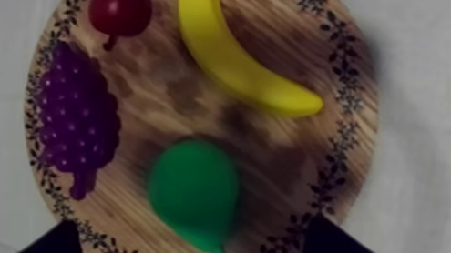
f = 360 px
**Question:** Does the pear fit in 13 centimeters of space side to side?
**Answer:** Yes.

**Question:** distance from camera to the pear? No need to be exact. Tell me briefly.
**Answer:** Relative to the camera, the pear sits at a depth of 22 centimeters.

